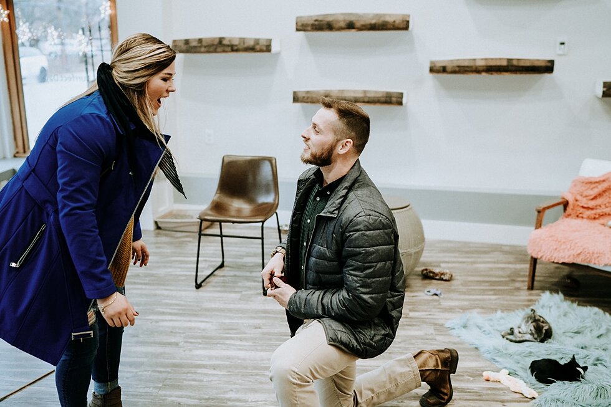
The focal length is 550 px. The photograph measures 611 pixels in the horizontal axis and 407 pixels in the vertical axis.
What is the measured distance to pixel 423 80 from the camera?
4.53 metres

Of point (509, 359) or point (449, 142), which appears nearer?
point (509, 359)

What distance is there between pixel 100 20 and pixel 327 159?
152 inches

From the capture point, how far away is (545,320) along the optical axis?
292cm

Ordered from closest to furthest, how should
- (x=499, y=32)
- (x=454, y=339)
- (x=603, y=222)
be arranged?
(x=454, y=339)
(x=603, y=222)
(x=499, y=32)

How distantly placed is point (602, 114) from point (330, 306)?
357 cm

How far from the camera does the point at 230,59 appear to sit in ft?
15.9

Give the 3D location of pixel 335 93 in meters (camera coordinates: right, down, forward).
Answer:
(0.25, -0.90, 4.52)

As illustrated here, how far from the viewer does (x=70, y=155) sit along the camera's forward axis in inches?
58.5

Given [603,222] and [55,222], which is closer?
[55,222]

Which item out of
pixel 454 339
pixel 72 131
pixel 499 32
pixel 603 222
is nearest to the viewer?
pixel 72 131

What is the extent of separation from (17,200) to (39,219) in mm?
86

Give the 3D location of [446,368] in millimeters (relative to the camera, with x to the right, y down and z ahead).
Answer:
(583, 679, 2289)

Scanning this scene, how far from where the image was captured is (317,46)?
4660 mm

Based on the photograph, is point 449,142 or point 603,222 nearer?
point 603,222

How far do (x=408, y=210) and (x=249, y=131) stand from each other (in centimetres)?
194

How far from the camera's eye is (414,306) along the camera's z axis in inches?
130

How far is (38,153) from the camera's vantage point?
5.13 feet

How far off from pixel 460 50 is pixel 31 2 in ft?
12.1

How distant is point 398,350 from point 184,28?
11.3 feet

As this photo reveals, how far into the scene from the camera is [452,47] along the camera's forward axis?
442 centimetres

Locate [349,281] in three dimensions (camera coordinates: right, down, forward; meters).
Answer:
(0.13, 0.23, 1.66)

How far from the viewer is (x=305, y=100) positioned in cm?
457
